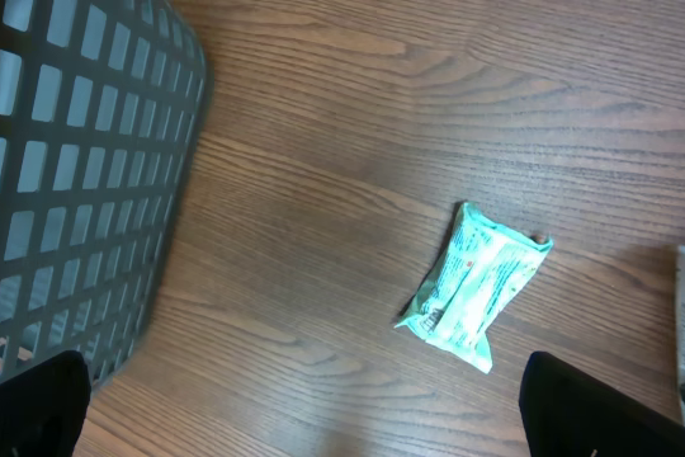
Given the gripper's current pointing direction, how far ahead of the fingertips is the green packet? I need it in millimeters. Leave out the unit.
Answer: 223
Where is the grey plastic lattice basket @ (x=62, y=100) left-right relative to the gripper fingers, and how far? I need it in millimeters.
Answer: left by 117
How far is it, along the gripper's heading, from the fingertips to the grey plastic lattice basket? I need it in millimeters. Leave out the unit.
Answer: 141
Determine the vertical component, in the gripper camera image, of the grey plastic lattice basket's offset from the gripper's pointing line. I need it in millimeters.
Answer: up by 40
How far should the hand move laterally to line up with the green packet? I need it in millimeters.
Answer: right by 160
